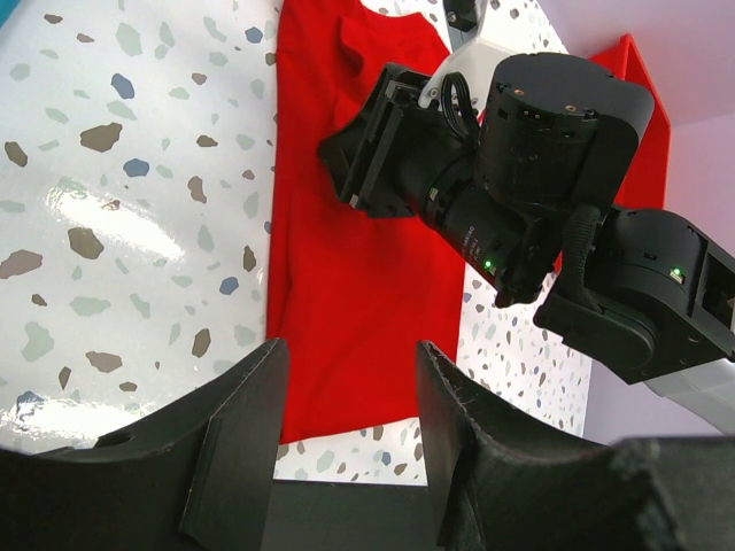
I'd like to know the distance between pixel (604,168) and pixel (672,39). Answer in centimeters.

I'd say 75 centimeters.

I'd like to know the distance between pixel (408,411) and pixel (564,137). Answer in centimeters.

I'd say 33 centimeters.

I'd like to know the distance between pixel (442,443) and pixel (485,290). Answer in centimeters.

I'd say 49 centimeters.

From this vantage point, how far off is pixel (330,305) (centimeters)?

Its depth is about 39 centimeters.

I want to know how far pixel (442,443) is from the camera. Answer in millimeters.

Close to 96 millimeters.

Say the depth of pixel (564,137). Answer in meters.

That's 0.18 meters.

